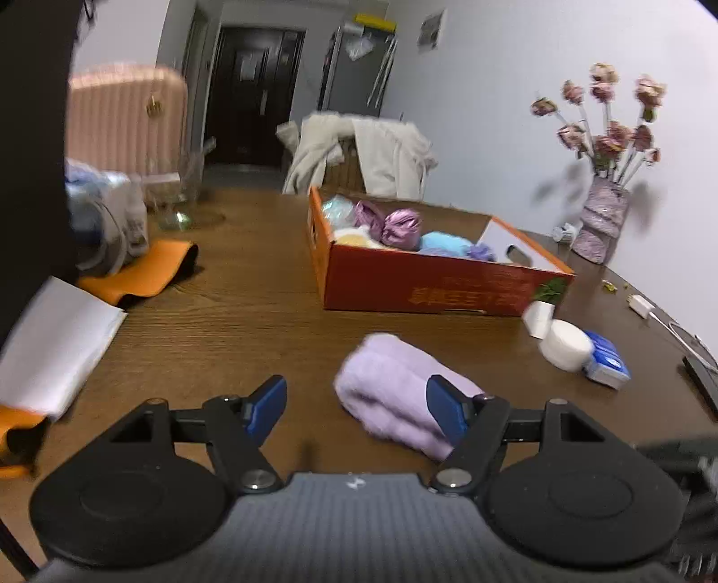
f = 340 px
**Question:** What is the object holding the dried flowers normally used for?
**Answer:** It is a vase, normally used for holding and displaying flowers.

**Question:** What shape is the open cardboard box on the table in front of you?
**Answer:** It is rectangular, with low sides and an open top.

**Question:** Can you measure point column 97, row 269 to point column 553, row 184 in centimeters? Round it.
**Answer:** 132

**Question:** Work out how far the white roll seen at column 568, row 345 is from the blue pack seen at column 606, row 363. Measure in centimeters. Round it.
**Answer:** 6

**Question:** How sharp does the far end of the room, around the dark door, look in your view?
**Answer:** Slightly soft and blurry.

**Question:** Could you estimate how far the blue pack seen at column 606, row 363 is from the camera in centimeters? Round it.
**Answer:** 29

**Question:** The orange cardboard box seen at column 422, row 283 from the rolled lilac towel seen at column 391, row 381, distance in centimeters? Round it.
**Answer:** 16

